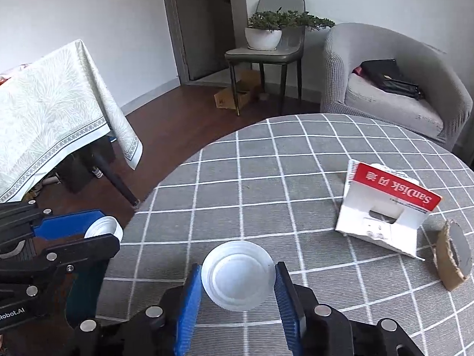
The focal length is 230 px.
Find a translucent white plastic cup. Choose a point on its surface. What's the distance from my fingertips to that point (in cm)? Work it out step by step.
Where the fingertips would meet: at (239, 271), depth ~ 12.9 cm
Translucent white plastic cup: at (237, 270), depth ~ 12.9 cm
Forward = object depth - fingertip depth = 12.9 - 12.9 = 0.0 cm
Right of the fingertips ~ -0.1 cm
Down from the fingertips ~ 0.0 cm
Total distance = sqrt(forward**2 + right**2 + down**2) = sqrt(0.0**2 + (-0.1)**2 + 0.0**2) = 0.1 cm
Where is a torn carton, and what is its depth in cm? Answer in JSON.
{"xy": [385, 205], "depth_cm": 15.4}
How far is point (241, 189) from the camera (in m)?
0.204
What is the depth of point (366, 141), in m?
0.242
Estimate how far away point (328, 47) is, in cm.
68.0
